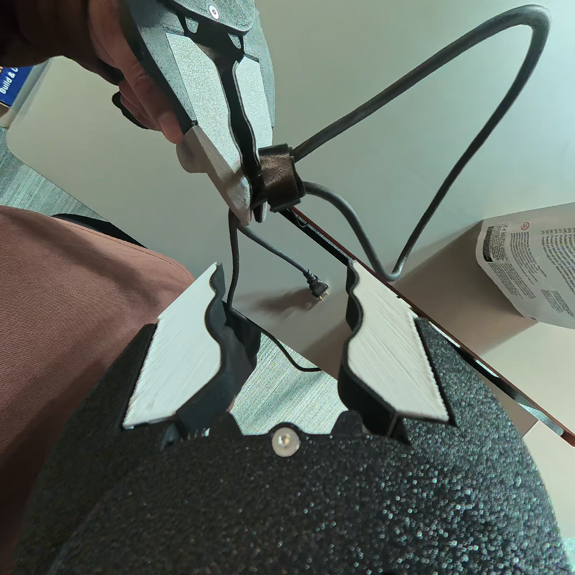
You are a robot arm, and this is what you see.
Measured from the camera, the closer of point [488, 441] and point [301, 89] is point [488, 441].
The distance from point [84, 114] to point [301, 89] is twenty-nine centimetres.
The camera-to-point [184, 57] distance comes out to thirteen centimetres.
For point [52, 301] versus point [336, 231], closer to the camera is point [52, 301].
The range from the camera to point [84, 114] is thirty-two centimetres.
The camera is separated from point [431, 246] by thirty-eight centimetres.
